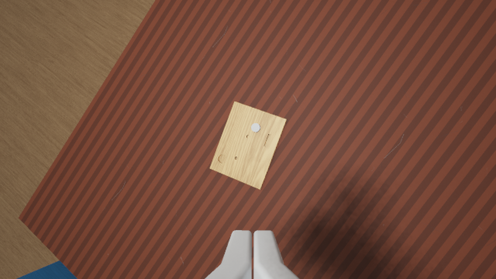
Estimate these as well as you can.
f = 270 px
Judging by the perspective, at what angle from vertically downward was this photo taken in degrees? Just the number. 13
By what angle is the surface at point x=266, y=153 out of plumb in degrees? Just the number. 90
